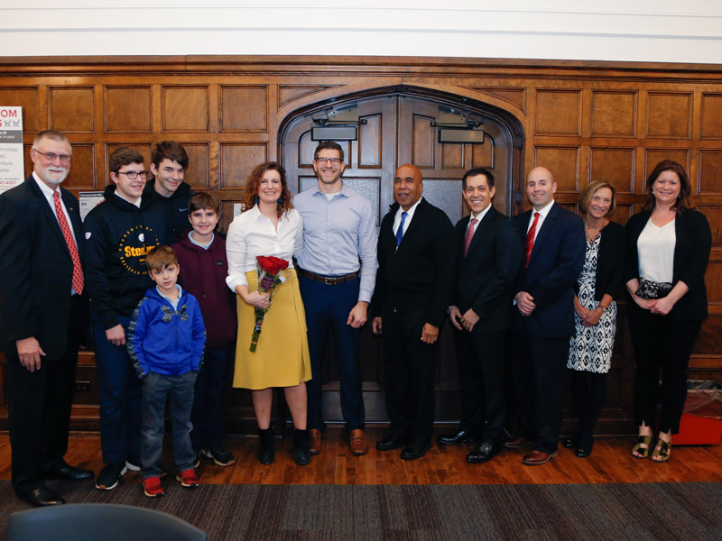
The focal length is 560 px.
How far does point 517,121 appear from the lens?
4.04 meters

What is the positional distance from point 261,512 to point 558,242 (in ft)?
7.56

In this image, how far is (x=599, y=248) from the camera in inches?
142

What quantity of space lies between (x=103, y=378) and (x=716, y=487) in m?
3.58

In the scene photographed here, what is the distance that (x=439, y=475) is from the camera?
11.1 ft

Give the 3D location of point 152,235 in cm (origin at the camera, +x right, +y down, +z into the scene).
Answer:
(-120, -20, 317)

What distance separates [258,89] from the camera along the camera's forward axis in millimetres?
3911

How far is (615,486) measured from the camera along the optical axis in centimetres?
328

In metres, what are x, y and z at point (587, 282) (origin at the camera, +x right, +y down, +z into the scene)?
(1.45, 0.08, 3.65)

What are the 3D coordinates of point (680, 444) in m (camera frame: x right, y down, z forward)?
(2.22, 1.21, 3.95)

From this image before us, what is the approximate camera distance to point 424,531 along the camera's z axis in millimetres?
2745

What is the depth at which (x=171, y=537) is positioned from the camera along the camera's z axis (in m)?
1.12

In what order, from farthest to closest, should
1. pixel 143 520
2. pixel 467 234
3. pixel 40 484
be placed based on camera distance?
1. pixel 467 234
2. pixel 40 484
3. pixel 143 520

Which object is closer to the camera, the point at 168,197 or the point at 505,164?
the point at 168,197

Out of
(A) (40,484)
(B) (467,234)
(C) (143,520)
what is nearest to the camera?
(C) (143,520)

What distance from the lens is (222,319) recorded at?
3316mm

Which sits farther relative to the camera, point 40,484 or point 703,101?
point 703,101

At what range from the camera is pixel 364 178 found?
413 centimetres

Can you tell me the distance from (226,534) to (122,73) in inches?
121

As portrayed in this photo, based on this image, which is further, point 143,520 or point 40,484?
point 40,484

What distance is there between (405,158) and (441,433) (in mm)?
2033

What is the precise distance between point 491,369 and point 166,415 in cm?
226

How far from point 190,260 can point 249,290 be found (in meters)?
0.38
